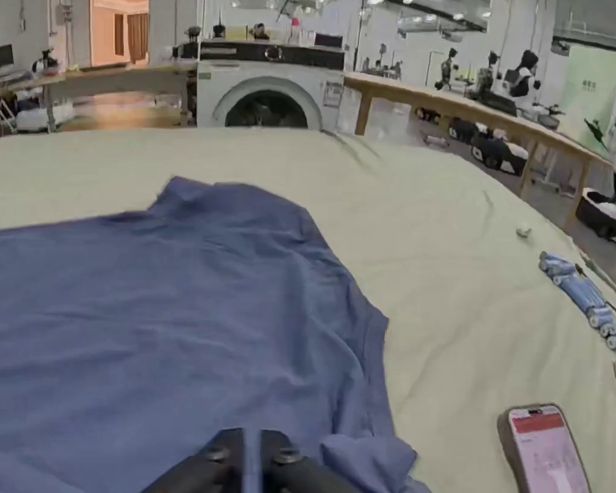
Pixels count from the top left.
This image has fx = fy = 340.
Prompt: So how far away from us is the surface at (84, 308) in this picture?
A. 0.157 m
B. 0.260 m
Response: B

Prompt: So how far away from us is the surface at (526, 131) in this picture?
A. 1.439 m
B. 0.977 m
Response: A

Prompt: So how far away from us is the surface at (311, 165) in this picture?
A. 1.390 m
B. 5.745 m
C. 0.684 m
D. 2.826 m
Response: C

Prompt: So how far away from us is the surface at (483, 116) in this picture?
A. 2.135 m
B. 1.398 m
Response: B

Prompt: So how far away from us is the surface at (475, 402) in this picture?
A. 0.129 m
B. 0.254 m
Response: B

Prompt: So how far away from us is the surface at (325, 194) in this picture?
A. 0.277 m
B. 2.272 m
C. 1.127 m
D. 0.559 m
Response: D

